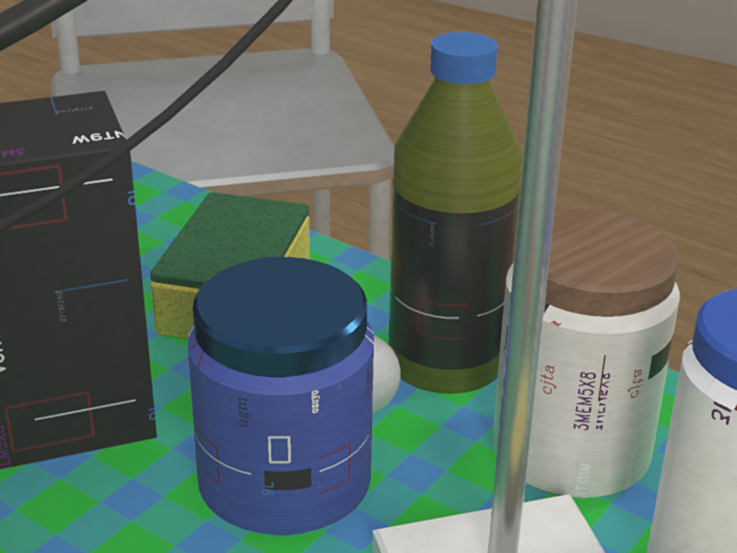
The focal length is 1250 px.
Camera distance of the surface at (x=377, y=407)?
60.5 cm

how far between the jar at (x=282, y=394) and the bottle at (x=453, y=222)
13.3 cm

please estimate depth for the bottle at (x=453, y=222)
58.2 cm

